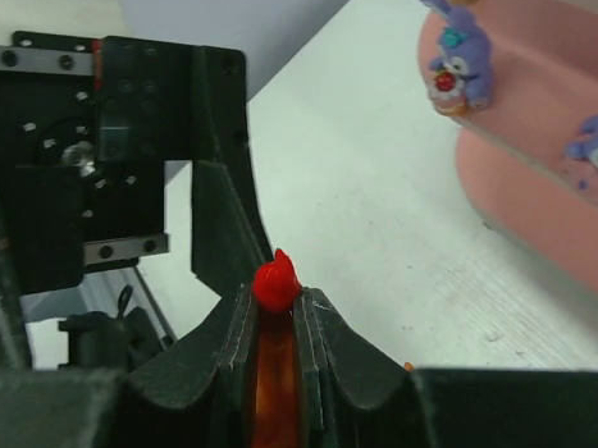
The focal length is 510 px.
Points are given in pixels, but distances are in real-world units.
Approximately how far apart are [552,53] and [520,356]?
258 mm

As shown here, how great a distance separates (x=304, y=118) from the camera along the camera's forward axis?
681 mm

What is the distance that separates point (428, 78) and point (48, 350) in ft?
1.388

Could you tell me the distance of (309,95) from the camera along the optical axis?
69.3 centimetres

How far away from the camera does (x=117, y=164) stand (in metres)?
0.211

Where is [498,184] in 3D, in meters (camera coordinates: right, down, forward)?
(0.192, -0.038, 0.492)

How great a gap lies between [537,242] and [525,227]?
0.018m

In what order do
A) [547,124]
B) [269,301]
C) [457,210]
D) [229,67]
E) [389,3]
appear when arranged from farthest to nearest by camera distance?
1. [389,3]
2. [457,210]
3. [547,124]
4. [229,67]
5. [269,301]

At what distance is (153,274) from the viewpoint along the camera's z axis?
2.264 ft

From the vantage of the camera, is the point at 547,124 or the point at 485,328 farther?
the point at 485,328

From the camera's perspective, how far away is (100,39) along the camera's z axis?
19.3 centimetres

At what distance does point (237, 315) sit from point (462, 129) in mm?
477

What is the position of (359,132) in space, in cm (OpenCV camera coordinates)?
(7.5, -11.4, 62.9)

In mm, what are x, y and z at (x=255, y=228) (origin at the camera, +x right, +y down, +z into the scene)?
(-16, 1, 180)

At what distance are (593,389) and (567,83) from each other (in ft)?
1.111

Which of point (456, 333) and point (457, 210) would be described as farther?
point (457, 210)

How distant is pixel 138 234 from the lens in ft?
0.743

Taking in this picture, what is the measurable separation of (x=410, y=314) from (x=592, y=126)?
0.903 ft

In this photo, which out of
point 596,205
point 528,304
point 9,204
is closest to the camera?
point 9,204

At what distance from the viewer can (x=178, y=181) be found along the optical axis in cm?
74.3

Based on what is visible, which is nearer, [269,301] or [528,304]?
[269,301]

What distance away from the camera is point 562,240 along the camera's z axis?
44.5 cm

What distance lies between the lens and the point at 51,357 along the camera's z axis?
47.7 cm
